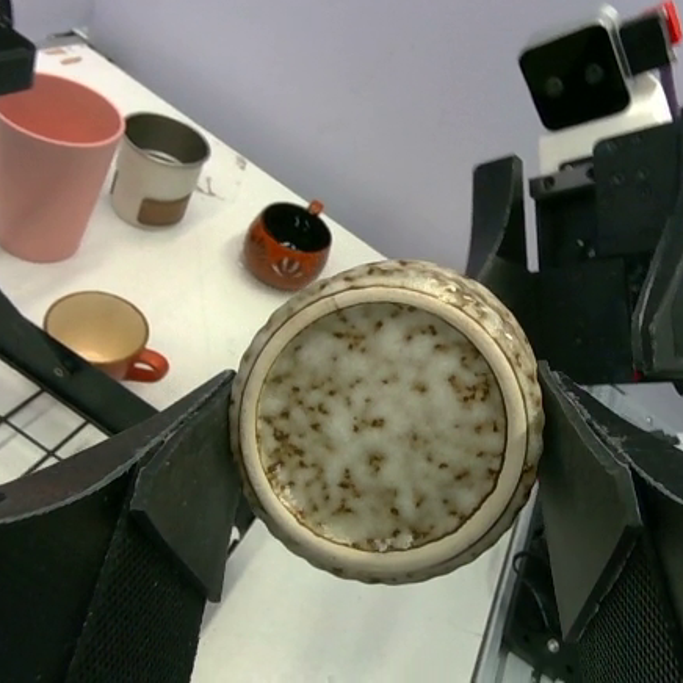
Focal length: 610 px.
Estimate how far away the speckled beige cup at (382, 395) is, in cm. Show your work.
Real span: about 6.4 cm
Edge pixels: (364, 267), (409, 582)
Span in pixels = sqrt((409 - 364)^2 + (582 - 267)^2) = 318 px
Depth = focal length * real span / span in pixels = 610 * 6.4 / 318 = 12.3 cm
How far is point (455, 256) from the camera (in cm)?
76.1
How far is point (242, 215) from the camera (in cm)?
65.9
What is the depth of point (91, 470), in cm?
9.0
